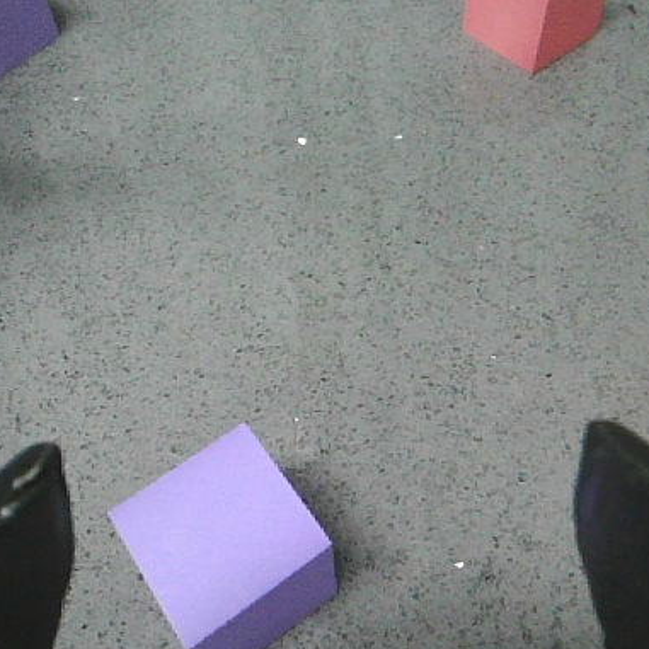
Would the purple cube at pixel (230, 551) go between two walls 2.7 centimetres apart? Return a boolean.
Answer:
False
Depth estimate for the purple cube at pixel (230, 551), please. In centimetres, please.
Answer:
29.9 centimetres
